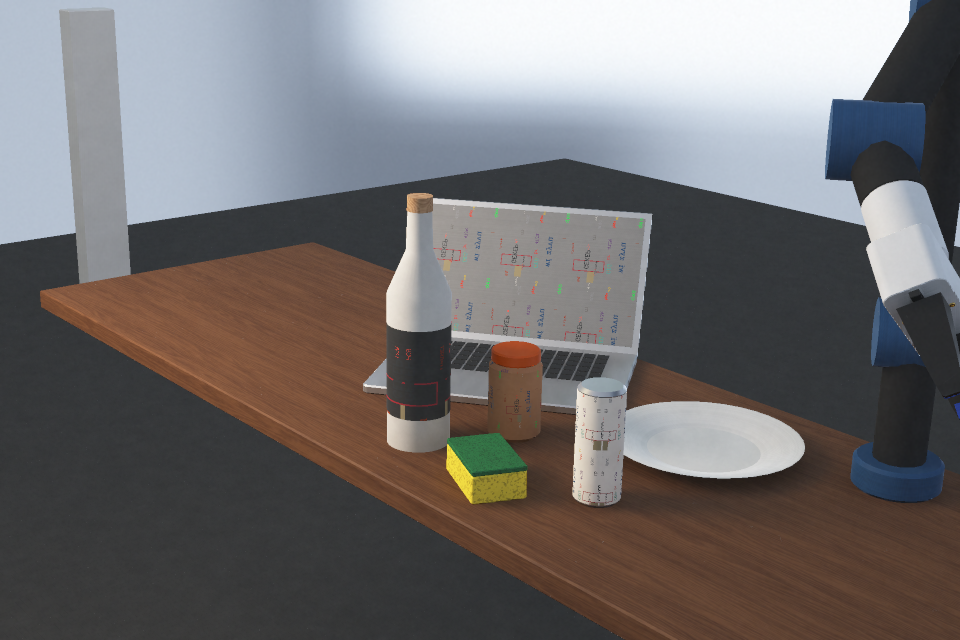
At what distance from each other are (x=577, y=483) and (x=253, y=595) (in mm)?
1719

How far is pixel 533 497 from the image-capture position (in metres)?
1.46

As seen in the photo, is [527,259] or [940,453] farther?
[940,453]

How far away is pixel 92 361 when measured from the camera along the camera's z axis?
4.42 meters

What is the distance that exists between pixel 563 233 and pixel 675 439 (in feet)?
1.44

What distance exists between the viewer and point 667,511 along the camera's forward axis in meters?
1.43

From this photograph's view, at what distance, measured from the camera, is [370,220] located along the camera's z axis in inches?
251.61

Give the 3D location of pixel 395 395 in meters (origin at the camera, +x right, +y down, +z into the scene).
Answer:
(-0.099, 0.089, 1.554)

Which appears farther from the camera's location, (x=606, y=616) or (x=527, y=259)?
(x=527, y=259)

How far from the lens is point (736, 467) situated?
1.53 metres

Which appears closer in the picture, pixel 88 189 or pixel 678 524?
pixel 678 524

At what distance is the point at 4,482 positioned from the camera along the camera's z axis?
351.2 centimetres

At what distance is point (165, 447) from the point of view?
12.313 ft

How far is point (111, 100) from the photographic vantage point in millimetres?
4741

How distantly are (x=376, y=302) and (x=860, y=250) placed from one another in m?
4.35

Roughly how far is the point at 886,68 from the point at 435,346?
1.900 feet

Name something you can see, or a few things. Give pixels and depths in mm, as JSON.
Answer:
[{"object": "bottle", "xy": [419, 340], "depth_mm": 1522}, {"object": "laptop", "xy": [540, 293], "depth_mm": 1922}]

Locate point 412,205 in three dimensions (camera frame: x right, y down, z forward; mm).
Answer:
(-76, -130, 1500)
